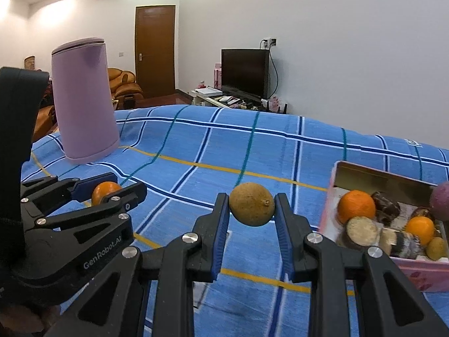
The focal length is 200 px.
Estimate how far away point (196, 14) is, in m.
2.851
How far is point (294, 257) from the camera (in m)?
0.070
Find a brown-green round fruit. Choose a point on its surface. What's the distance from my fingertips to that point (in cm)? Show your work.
Where the fingertips would meet: at (251, 203), depth ≈ 12.9 cm
Brown-green round fruit: at (252, 204), depth ≈ 10.8 cm
Ahead = object depth - fingertip depth = 10.8 - 12.9 = -2.1 cm
Right of the fingertips ≈ 0.0 cm
Down from the fingertips ≈ -0.5 cm
Total distance = √(ahead² + right² + down²) = √((-2.1)² + 0.0² + (-0.5)²) = 2.2 cm
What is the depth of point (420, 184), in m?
0.209
